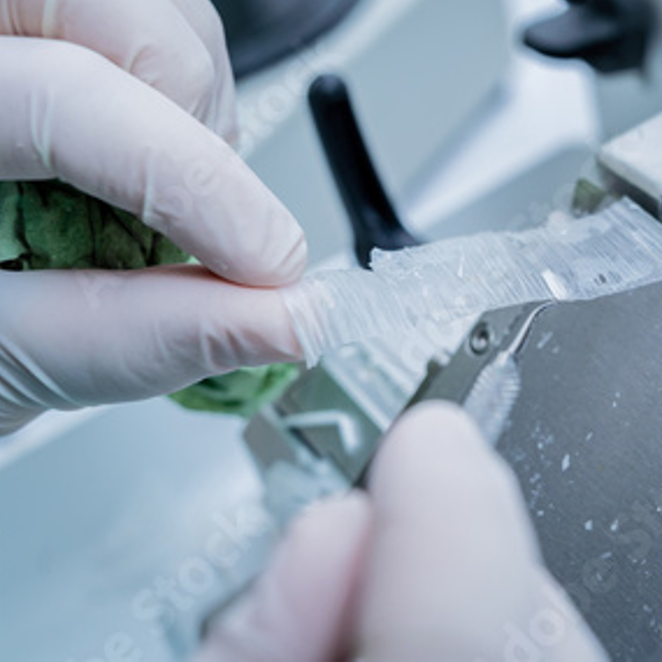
camera depth of the black lever near [356, 170]:
15.1 inches
